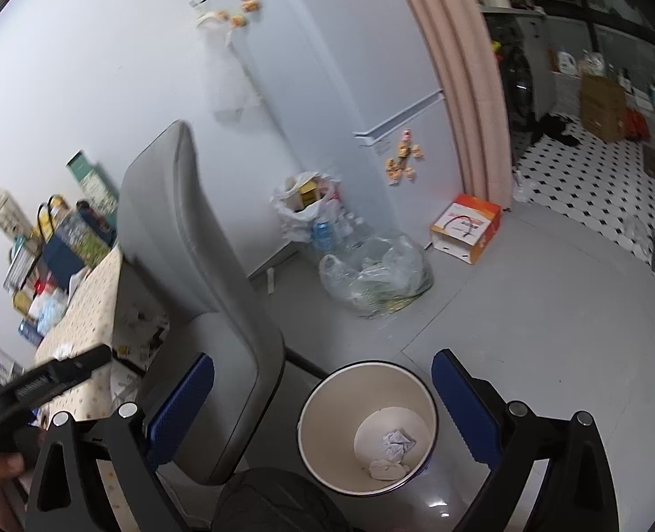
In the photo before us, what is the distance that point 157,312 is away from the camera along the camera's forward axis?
44.76 inches

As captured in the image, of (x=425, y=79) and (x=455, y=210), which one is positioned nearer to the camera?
(x=425, y=79)

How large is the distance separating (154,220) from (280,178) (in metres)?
0.759

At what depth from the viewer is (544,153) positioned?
3.958 feet

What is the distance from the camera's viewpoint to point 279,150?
117.0 centimetres

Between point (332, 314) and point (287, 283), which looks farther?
point (287, 283)

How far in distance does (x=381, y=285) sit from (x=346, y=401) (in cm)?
45.9

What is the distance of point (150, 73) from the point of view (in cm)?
71.4

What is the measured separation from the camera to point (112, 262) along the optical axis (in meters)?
0.524

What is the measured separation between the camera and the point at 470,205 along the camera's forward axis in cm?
103.7

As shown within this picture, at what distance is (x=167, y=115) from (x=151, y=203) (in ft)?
1.896

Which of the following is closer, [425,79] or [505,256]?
[425,79]

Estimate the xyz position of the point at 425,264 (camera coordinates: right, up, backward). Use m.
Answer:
(0.320, 0.005, -0.864)

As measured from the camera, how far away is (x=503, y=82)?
98.6 cm

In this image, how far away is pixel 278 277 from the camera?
138.3 centimetres

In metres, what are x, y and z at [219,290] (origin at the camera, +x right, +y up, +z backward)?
(-0.172, -0.039, -0.416)

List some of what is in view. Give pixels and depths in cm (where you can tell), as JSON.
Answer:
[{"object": "white fridge", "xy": [366, 77], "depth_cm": 64.6}, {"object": "white scrap", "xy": [384, 469], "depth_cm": 48.2}, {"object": "clear plastic bag", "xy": [377, 275]}, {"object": "crumpled paper", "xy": [396, 443], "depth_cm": 51.3}]

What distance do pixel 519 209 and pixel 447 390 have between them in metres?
1.313
